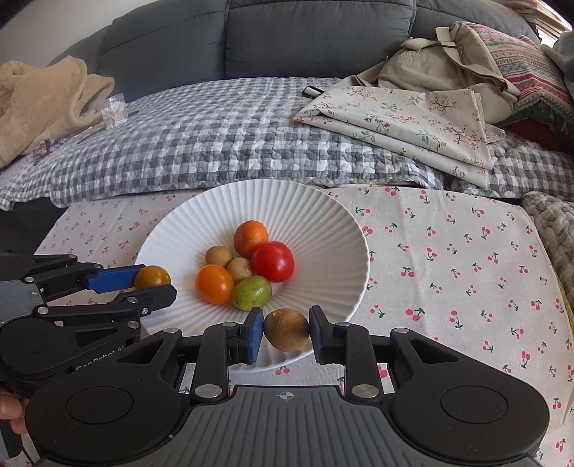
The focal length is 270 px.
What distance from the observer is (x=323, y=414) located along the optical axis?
0.165 ft

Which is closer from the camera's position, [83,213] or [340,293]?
[340,293]

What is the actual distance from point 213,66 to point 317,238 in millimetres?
787

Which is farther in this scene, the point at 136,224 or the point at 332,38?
the point at 332,38

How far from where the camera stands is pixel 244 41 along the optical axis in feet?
2.087

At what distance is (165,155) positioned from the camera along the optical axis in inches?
14.72

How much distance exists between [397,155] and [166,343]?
0.357 meters

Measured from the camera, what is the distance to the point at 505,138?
0.334 m

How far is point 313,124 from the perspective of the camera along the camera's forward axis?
0.362 m

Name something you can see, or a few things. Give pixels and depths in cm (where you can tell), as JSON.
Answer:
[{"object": "grey checked quilt", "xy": [215, 136], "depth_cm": 37.5}, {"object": "cotton-swab packet", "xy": [114, 111], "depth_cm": 49.3}, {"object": "red tomato", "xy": [272, 261], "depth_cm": 23.2}, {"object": "tan blanket", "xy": [39, 104]}, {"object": "orange tomato", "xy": [215, 284], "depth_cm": 21.9}, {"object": "beige bag", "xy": [448, 60], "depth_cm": 41.4}]

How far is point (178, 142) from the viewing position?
1.243ft

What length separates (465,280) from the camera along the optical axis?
9.09 inches

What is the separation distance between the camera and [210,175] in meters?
0.359

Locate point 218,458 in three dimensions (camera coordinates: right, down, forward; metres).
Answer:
(-0.013, 0.038, 0.037)

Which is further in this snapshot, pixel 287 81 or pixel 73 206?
pixel 287 81

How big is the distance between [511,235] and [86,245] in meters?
0.587

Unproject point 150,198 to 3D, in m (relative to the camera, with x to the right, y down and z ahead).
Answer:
(-0.215, -0.079, 0.375)

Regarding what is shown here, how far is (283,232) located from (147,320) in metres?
0.159
